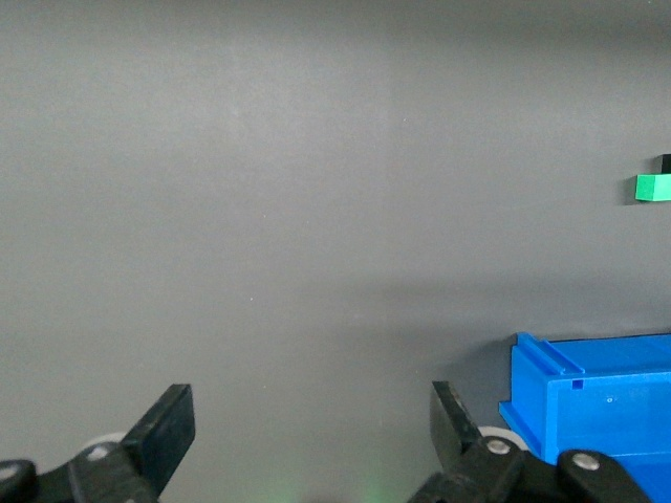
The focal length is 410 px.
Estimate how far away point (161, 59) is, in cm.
55.3
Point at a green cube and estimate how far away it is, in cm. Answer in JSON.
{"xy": [653, 188], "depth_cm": 55.9}
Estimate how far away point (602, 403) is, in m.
0.640
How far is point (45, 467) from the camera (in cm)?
65.6
